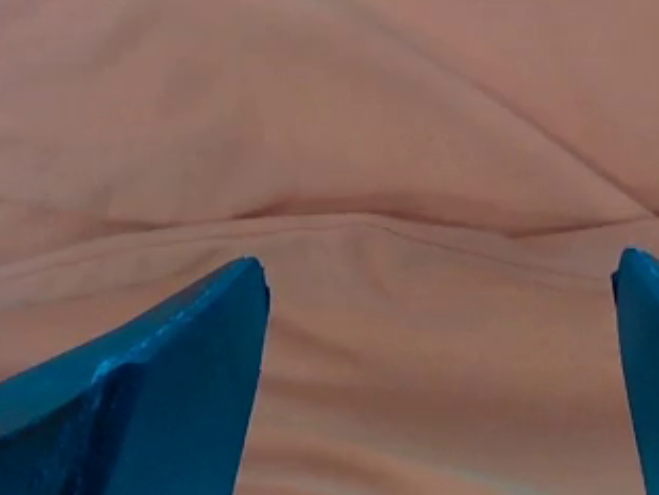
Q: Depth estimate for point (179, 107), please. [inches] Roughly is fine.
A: 10 inches
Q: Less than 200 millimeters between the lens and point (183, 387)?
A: yes
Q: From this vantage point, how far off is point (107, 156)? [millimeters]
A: 261 millimeters
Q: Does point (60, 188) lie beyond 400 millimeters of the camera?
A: no
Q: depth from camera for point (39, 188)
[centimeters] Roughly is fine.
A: 27 centimeters
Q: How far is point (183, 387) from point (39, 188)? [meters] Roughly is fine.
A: 0.17 meters
